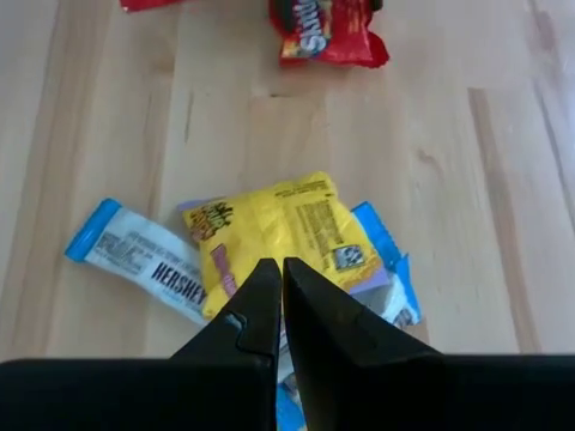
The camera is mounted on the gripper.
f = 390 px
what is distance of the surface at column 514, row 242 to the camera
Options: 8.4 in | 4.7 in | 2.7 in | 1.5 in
8.4 in
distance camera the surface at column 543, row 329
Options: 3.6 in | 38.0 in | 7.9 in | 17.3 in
7.9 in
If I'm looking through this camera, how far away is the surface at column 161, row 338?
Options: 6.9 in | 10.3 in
6.9 in
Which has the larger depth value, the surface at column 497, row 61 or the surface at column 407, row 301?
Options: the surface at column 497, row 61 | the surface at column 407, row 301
the surface at column 497, row 61
